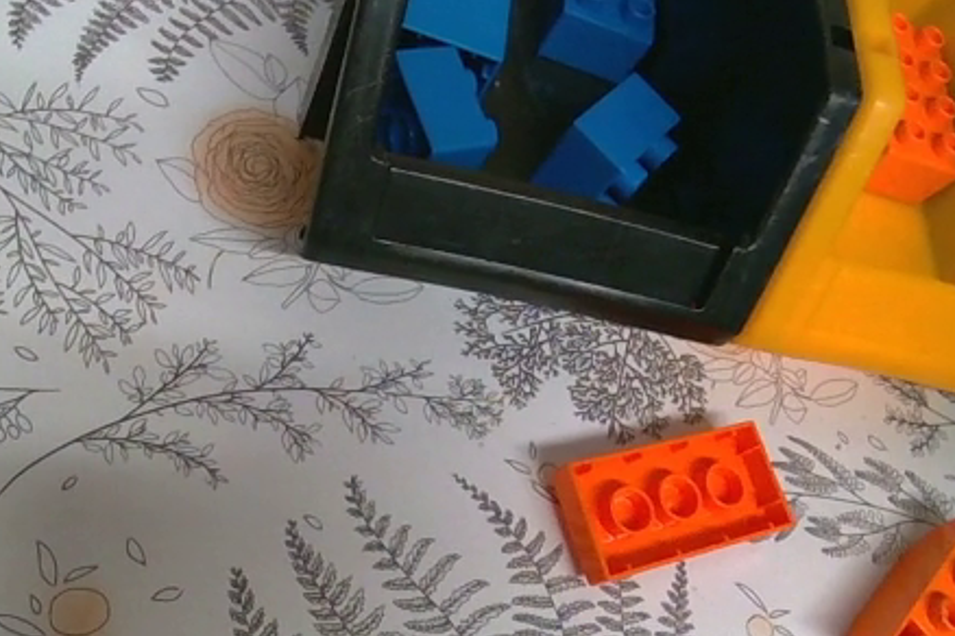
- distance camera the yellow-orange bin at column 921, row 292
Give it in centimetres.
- 23.0 cm
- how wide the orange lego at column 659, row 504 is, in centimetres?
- 3.1 cm
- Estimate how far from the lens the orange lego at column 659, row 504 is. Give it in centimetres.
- 22.5 cm
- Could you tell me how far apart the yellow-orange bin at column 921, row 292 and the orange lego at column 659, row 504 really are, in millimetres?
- 94 mm
